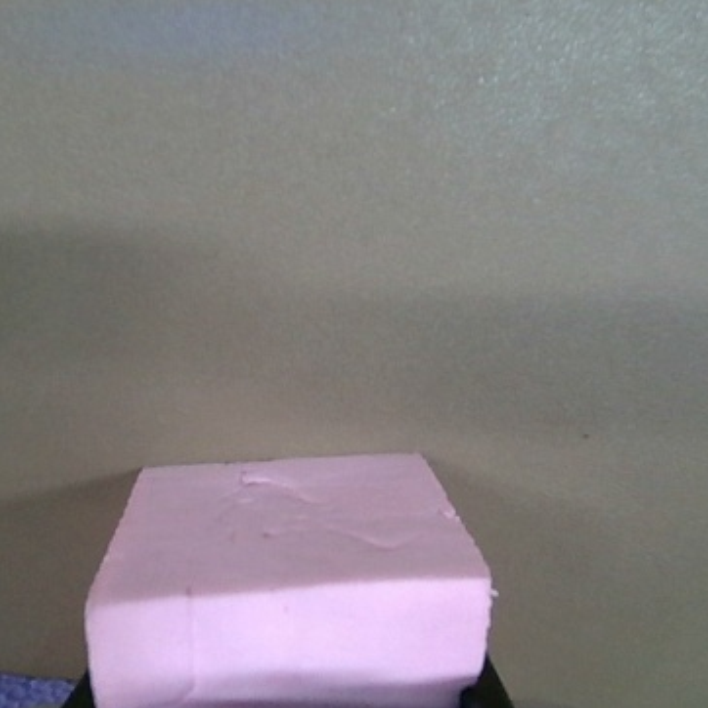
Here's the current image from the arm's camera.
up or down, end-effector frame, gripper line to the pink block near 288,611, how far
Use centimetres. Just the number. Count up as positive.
+3.4

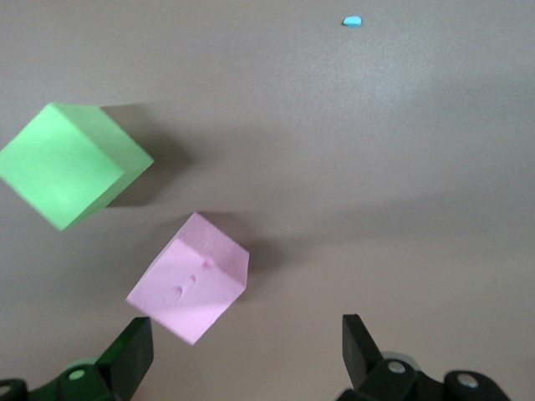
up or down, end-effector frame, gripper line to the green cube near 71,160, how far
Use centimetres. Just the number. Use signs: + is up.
+8.1

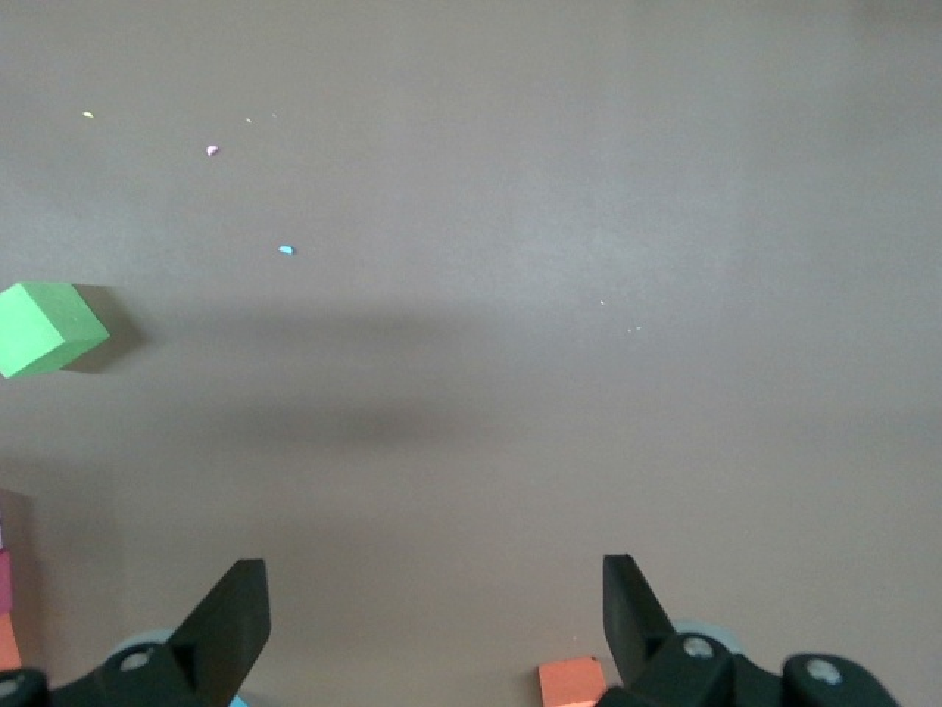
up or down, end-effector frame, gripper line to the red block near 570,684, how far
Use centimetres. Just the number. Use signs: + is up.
-28.6

